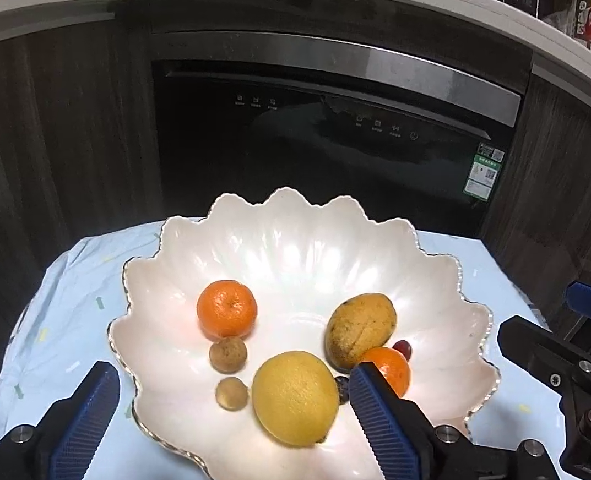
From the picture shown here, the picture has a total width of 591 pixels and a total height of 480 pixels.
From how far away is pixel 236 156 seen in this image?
0.57 meters

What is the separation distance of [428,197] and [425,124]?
116 millimetres

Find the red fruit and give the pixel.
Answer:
[402,348]

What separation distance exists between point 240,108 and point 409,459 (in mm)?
531

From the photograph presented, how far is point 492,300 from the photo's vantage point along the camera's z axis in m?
0.35

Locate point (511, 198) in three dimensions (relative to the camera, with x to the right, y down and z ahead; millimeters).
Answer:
(342, -72, 450)

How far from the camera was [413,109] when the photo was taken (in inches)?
17.32

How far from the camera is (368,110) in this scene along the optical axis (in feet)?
1.51

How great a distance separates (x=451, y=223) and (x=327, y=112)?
0.854 ft

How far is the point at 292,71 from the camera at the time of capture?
1.515ft

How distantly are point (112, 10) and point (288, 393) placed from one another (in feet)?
2.00

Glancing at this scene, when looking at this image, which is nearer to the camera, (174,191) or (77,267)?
(77,267)

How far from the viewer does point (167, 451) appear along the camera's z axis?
0.596 ft

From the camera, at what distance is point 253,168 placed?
22.50 inches

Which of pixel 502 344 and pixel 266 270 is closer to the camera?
pixel 502 344

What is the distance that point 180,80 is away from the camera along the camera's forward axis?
50.8cm

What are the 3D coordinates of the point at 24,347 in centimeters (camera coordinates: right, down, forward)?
(-22.6, 8.8, 20.7)

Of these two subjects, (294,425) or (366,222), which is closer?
(294,425)
